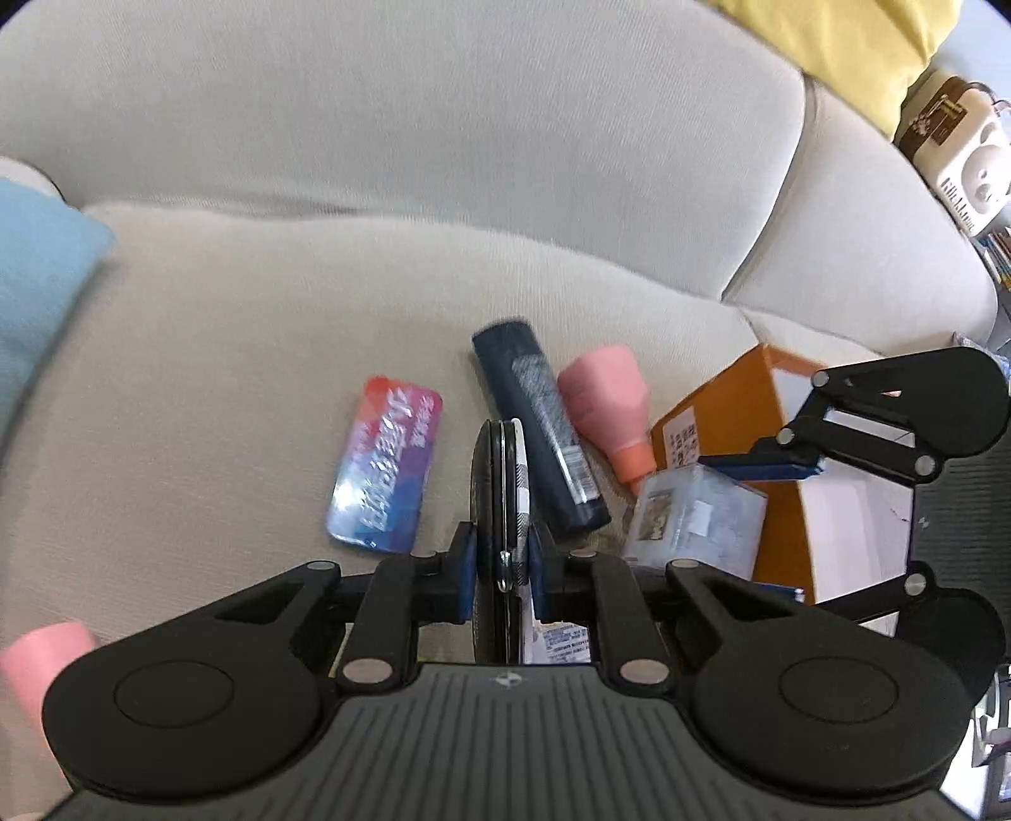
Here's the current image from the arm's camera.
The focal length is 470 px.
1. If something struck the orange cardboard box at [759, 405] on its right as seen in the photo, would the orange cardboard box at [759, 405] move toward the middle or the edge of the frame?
the middle
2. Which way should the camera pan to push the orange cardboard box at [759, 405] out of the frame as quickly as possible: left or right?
left
